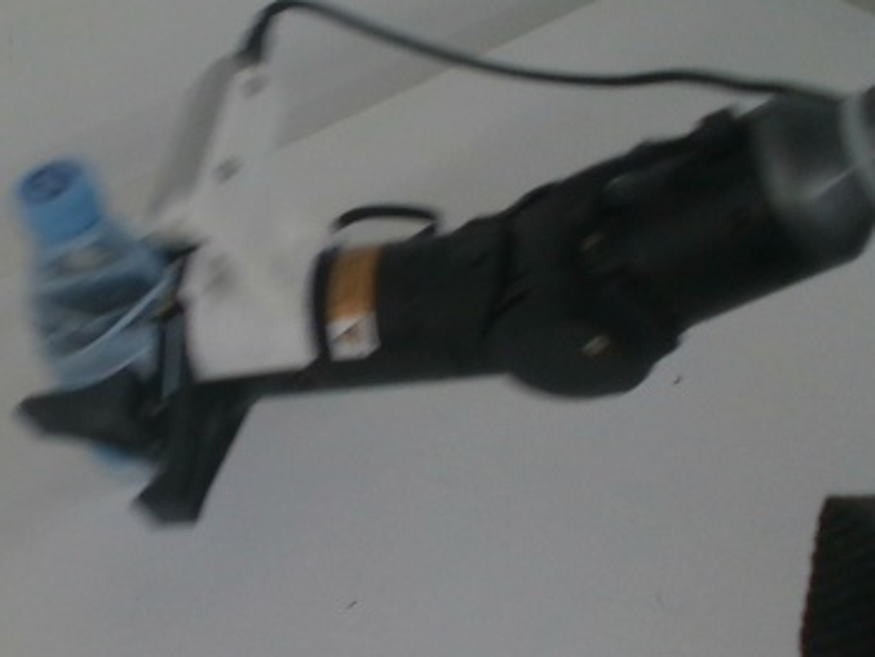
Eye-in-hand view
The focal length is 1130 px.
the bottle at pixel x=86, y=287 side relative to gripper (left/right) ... left
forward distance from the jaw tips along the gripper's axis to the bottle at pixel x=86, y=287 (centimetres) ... 32.9
